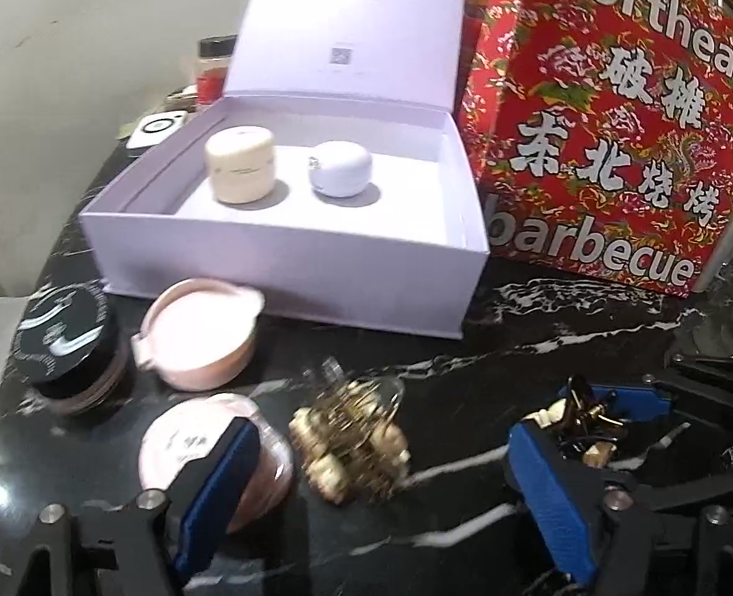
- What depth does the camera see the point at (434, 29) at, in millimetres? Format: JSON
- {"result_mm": 306}
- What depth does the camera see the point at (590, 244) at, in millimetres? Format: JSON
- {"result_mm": 246}
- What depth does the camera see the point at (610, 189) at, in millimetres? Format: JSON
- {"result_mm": 221}
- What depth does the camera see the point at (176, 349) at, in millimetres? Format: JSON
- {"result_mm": 162}
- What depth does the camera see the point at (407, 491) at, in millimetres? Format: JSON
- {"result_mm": 144}
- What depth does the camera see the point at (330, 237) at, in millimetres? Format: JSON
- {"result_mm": 168}
